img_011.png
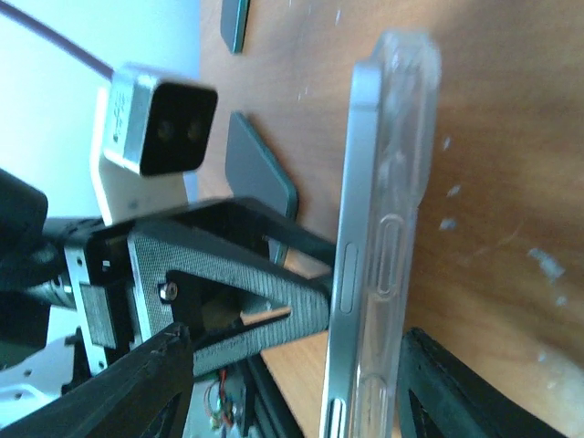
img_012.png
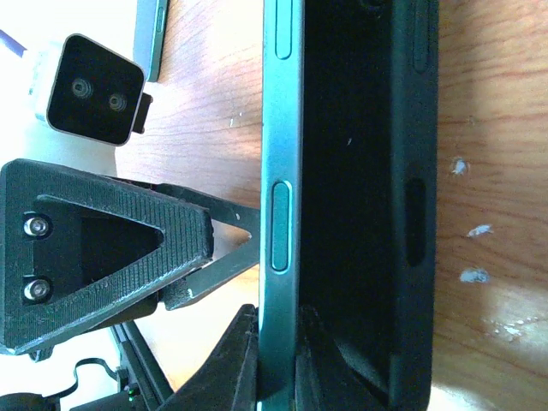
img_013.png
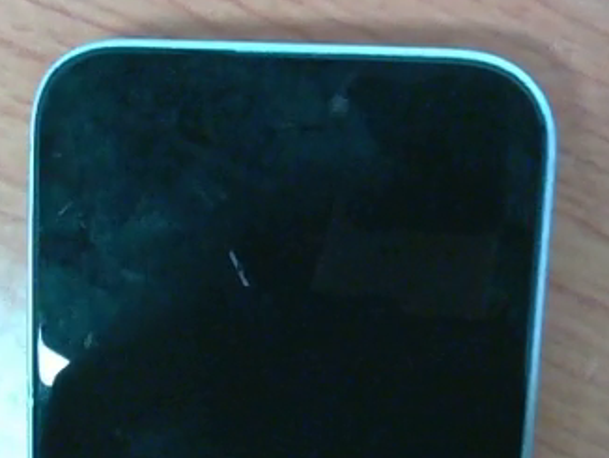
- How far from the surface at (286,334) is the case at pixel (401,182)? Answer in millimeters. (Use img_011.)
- about 73 mm
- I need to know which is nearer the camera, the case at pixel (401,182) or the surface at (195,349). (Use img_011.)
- the case at pixel (401,182)
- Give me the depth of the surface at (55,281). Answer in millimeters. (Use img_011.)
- about 186 mm
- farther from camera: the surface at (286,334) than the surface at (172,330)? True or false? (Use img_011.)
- true
